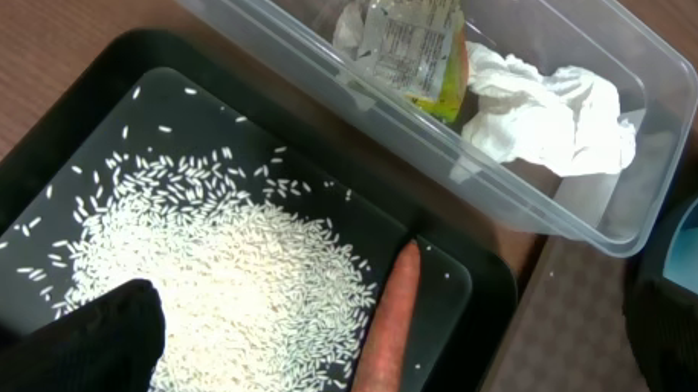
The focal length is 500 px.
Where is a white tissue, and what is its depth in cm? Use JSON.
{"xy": [546, 121], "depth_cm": 30.6}
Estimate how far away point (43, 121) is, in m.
0.247
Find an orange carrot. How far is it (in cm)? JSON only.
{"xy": [390, 354], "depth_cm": 28.4}
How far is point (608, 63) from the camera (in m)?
0.324
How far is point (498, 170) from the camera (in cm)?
24.7
